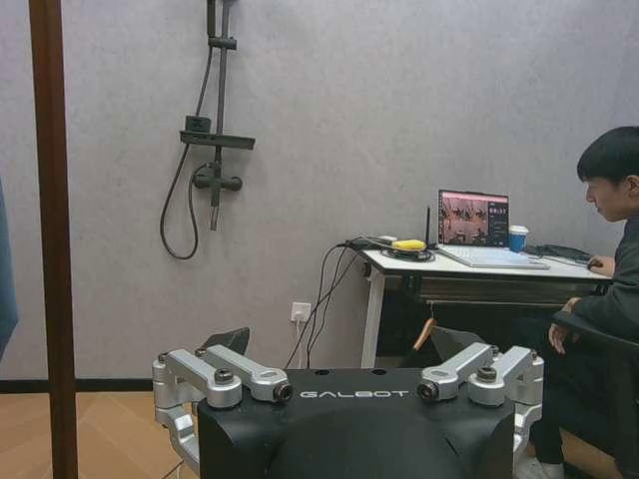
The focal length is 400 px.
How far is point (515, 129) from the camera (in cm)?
181.2
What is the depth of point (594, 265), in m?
1.548
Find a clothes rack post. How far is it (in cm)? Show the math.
Location: (53, 240)
Edges: (42, 240), (69, 238)
Apparent size = sqrt((69 - 42)^2 + (240 - 238)^2) = 27 px
True size: about 5.3 cm
Distance = focal length * true size / apparent size = 400 * 5.3 / 27 = 78.5 cm
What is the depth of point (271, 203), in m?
1.685
